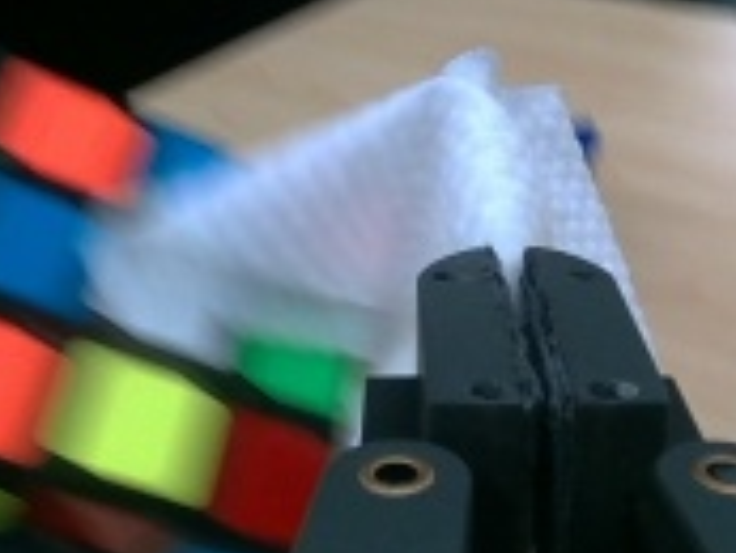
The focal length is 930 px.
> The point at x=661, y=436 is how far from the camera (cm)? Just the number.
7.4
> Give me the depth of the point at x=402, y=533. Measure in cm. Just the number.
6.2
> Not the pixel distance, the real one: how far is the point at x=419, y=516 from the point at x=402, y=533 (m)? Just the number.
0.002
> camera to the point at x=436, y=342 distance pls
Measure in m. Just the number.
0.085
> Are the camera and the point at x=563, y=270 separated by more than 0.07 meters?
Yes
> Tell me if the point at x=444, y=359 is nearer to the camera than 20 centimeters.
Yes
